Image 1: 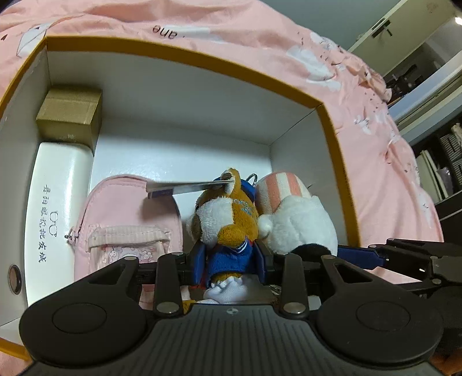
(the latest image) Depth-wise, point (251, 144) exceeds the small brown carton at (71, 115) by 158 millimetres.
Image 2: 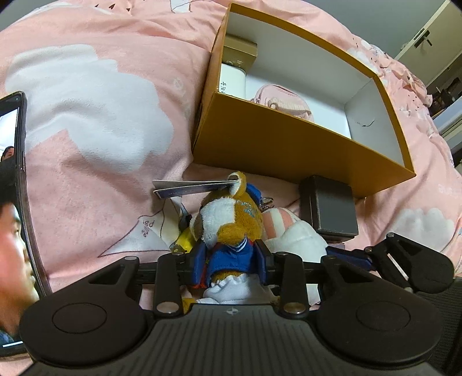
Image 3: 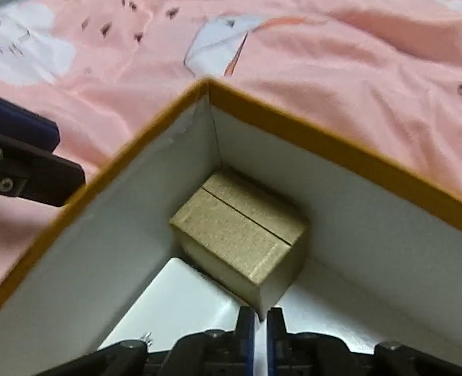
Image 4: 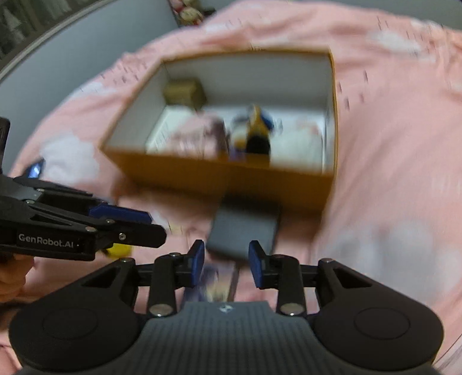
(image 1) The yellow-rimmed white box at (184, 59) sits 152 millimetres from the camera.
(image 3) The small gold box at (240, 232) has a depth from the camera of 184 millimetres.
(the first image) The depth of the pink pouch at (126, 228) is 138 millimetres.
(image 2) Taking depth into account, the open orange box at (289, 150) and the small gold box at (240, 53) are 171 millimetres apart.
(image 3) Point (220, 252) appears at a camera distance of 179 millimetres.
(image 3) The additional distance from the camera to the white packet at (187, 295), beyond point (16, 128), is 67 millimetres.
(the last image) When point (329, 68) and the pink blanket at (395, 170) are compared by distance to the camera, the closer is the pink blanket at (395, 170).
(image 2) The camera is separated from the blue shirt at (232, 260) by 122 millimetres.
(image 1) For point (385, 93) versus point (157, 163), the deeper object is point (385, 93).
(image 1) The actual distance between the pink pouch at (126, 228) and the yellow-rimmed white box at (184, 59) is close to 142 millimetres.
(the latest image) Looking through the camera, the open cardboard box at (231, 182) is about 253 millimetres away.
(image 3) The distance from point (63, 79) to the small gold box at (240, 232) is 239 millimetres.
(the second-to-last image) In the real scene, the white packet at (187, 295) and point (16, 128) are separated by 120 millimetres, point to point.
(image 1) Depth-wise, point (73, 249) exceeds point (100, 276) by 63 millimetres.
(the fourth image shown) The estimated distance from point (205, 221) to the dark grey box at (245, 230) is 72 millimetres.
